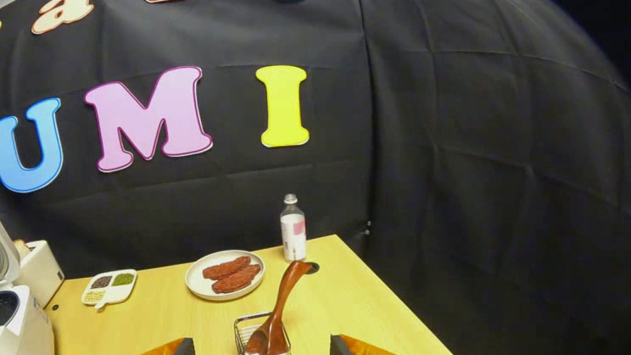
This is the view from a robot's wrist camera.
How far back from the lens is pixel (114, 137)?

62.0 centimeters

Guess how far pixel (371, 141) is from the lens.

100.3 centimeters

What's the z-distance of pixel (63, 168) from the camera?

55.0 centimeters

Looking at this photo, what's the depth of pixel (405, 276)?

92.6 centimeters

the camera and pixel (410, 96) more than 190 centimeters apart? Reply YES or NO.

NO

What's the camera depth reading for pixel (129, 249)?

68.1 centimeters

